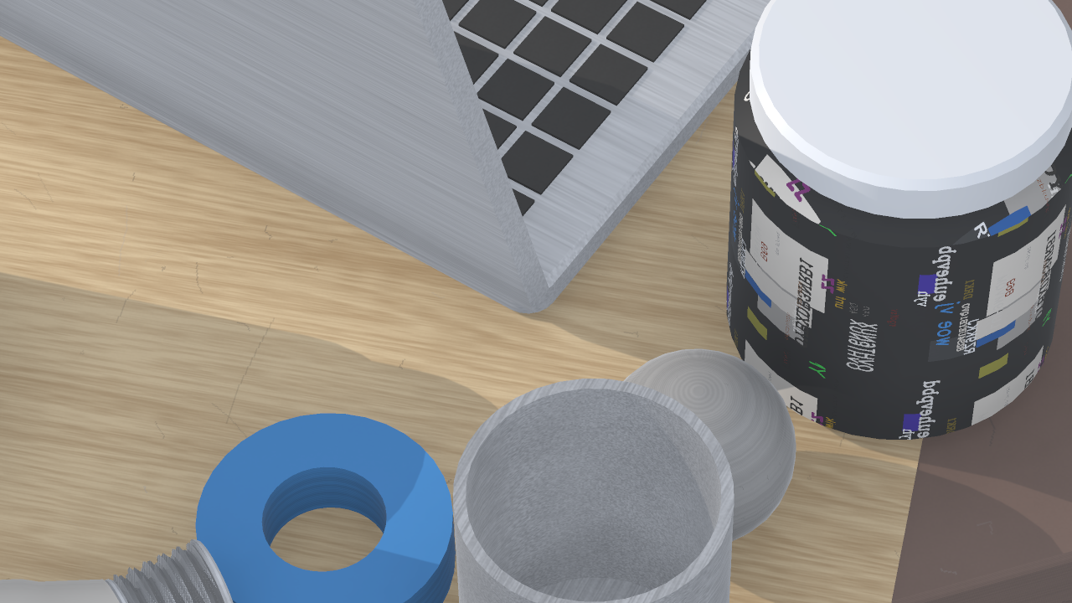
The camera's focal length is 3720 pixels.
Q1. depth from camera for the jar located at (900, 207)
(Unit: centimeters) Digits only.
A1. 90.6

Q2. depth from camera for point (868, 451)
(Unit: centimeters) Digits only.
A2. 98.5

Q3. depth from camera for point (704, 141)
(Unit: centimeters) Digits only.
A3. 104.9

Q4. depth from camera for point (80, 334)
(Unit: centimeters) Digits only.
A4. 101.2

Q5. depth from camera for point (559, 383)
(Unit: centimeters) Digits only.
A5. 89.1

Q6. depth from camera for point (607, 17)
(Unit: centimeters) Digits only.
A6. 106.0

